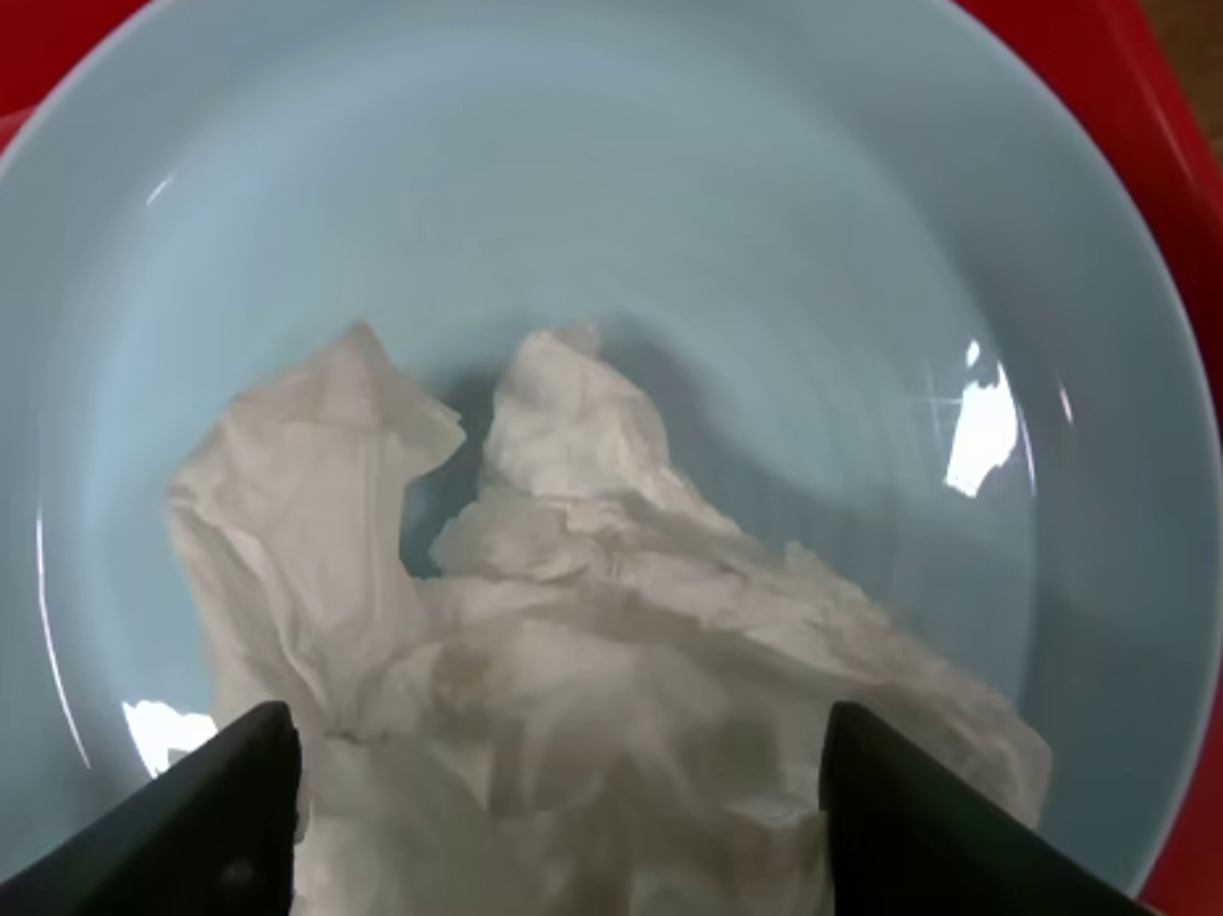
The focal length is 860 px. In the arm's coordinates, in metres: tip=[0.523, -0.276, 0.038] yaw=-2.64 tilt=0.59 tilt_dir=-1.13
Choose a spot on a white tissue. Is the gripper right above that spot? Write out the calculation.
White tissue: at (562, 702)
Going straight down, the gripper lands at: (559, 747)
Offset right in the picture ≈ 0.000 m
Offset up in the picture ≈ 0.006 m
Picture right, in the arm's axes = (cos(yaw), sin(yaw)) = (cos(-2.64), sin(-2.64)) = (-0.877, -0.481)
Picture up, in the arm's axes = (-sin(yaw), cos(yaw)) = (0.481, -0.877)
Move = offset right × picture right + offset up × picture up = 0.000 × (-0.877, -0.481) + 0.006 × (0.481, -0.877) = (0.003, -0.005) m
Target = tip + move = (0.523, -0.276) + (0.003, -0.005) = (0.526, -0.281) m
Length of the move = √(0.003² + (-0.005)²) = 0.006 m
Lined up (within 0.02 m)? 0.006 < 0.02, so yes
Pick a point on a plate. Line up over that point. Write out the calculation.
Plate: at (744, 166)
Going straight down, the gripper lands at: (559, 747)
Offset right in the picture ≈ 0.031 m
Offset up in the picture ≈ 0.087 m
Picture right, in the arm's axes = (cos(yaw), sin(yaw)) = (cos(-2.64), sin(-2.64)) = (-0.877, -0.481)
Picture up, in the arm's axes = (-sin(yaw), cos(yaw)) = (0.481, -0.877)
Move = offset right × picture right + offset up × picture up = 0.031 × (-0.877, -0.481) + 0.087 × (0.481, -0.877) = (0.015, -0.091) m
Target = tip + move = (0.523, -0.276) + (0.015, -0.091) = (0.538, -0.367) m
Length of the move = √(0.015² + (-0.091)²) = 0.092 m
Lined up before moving (within 0.02 m)? 0.092 ≥ 0.02, so no
